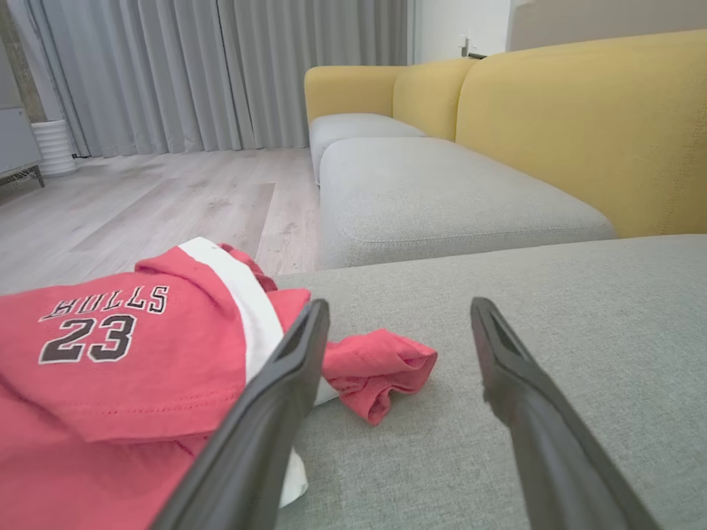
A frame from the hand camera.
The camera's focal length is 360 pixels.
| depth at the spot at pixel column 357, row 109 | 2.66 m |
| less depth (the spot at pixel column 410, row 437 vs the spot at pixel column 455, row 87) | the spot at pixel column 410, row 437 |
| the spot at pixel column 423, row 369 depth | 0.23 m |
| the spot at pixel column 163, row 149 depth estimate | 3.41 m |
